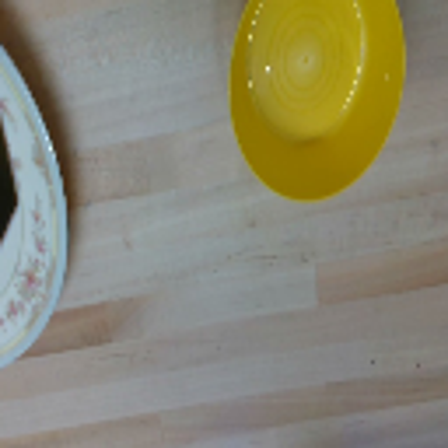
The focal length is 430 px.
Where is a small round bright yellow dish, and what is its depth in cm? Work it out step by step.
Location: (316, 85)
Opposite edges: (232, 99), (400, 99)
Apparent size = 400 - 232 = 168 px
Physical size: about 11.7 cm
Distance = focal length * physical size / apparent size = 430 * 11.7 / 168 = 29.9 cm
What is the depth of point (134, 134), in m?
0.342
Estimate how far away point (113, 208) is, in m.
0.364
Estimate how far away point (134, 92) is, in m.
0.330
